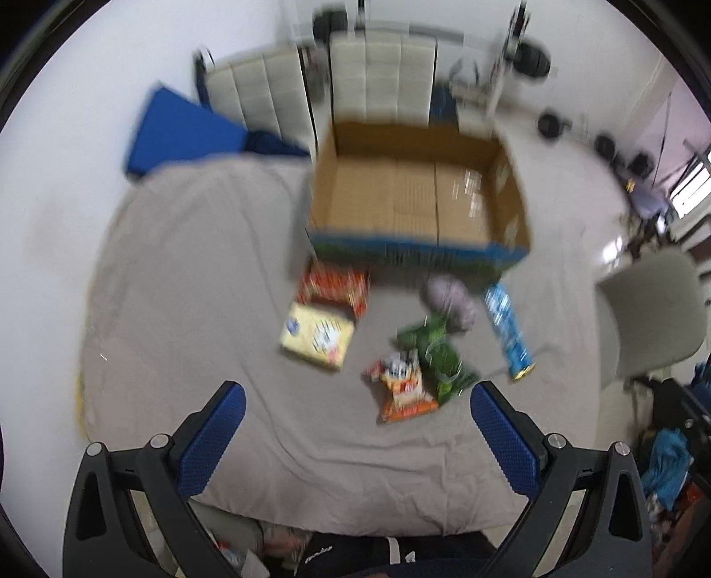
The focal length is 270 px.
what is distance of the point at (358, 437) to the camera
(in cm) It's 34.0 cm away.
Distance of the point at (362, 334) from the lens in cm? Maybe 38.5 cm.
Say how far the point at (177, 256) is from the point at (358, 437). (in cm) Close to 44.3 cm.
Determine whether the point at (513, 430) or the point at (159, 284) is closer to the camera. The point at (513, 430), by the look of it.
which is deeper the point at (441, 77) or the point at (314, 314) That's the point at (441, 77).
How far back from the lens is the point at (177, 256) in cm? The depth is 42.5 cm.
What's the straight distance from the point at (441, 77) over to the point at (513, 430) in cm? Just about 219.8 cm.
